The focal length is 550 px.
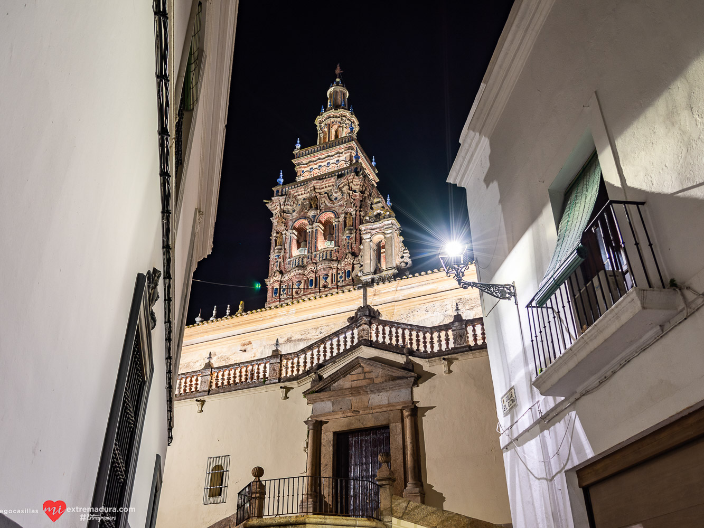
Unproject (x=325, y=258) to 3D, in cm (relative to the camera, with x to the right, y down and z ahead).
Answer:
(-154, -28, 3141)

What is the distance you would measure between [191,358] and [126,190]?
20.9 meters

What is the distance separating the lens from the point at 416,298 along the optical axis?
20695mm

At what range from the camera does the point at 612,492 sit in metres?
4.77

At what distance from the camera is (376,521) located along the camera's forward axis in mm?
9256

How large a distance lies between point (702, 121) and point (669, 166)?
422mm

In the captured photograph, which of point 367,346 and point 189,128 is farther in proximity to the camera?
point 367,346

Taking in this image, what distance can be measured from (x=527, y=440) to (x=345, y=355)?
7326 mm

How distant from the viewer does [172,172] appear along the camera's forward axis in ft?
15.8

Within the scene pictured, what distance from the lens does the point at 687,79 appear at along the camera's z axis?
4.18 metres

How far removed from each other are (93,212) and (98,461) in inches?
72.5

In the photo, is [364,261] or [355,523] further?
[364,261]

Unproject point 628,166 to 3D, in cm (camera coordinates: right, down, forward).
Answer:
(245, -86, 484)

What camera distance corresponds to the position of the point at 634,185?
473cm

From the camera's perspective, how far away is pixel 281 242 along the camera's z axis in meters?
34.2

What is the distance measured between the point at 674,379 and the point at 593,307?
4.62 feet

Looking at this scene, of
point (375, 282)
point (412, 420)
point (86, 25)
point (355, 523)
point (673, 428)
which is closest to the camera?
point (86, 25)

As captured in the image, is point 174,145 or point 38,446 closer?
point 38,446

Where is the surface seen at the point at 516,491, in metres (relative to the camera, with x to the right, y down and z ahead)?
(1.92, 2.66, 6.41)

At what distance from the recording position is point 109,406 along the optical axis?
12.0 ft

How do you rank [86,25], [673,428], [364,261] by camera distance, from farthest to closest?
[364,261] → [673,428] → [86,25]

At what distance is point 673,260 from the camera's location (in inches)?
161

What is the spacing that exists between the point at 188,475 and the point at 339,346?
4.83 m
